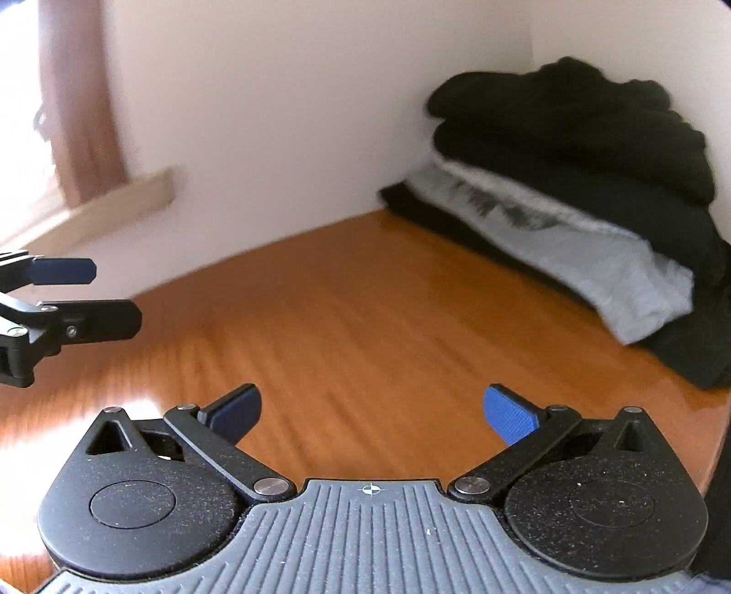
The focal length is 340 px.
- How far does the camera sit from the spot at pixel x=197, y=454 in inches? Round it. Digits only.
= 3
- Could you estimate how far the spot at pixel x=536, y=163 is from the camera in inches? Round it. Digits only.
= 11
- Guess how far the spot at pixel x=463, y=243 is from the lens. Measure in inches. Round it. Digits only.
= 13
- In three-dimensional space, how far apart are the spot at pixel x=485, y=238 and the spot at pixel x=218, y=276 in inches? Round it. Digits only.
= 10
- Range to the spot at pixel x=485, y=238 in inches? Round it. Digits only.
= 12
